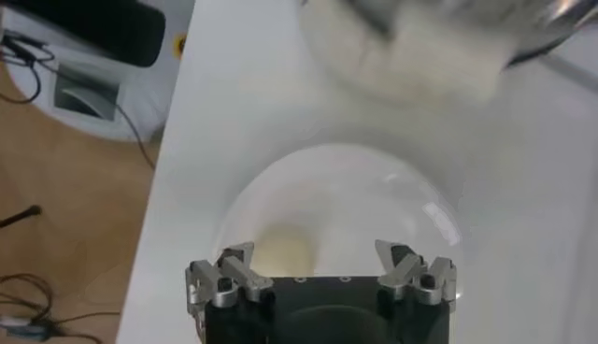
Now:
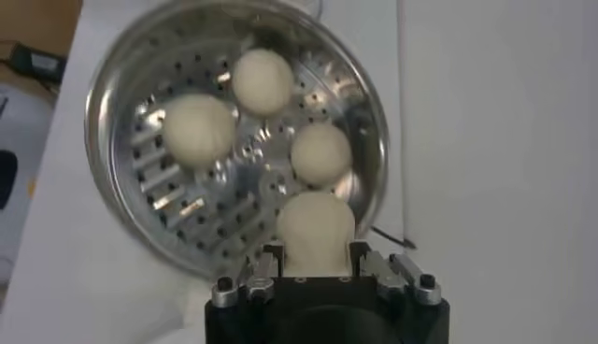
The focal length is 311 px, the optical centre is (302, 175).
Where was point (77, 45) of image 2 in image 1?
out of view
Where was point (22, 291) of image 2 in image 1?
[193, 83]
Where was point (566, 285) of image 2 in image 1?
out of view
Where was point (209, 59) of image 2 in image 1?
out of view
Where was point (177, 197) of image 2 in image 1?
out of view
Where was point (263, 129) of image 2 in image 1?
out of view
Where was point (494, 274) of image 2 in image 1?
out of view
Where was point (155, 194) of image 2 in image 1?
out of view
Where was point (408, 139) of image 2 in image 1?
out of view
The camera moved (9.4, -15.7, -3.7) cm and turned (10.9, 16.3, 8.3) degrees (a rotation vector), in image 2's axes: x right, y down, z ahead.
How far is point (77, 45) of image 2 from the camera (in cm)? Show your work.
In image 1: out of view, so can't triangulate
Estimated depth: about 46.5 cm
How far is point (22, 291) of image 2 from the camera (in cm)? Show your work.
In image 1: (193, 83)
Lens distortion: small
Corrected for the turn = (193, 83) rotated by (-10.9, -16.3, -8.3) degrees = (76, 161)
Disparity in y = 161 - 291 = -130 px
Pixels from centre = 161 - 175 = -14 px
Depth = (focal length * move down - pixels from centre * move ahead) / disparity = (311 * (-15.7) - (-14) * (-3.7)) / (-130) = (-4882.7 - 51.8) / (-130) = -4934.5 / (-130) = 38.0 cm
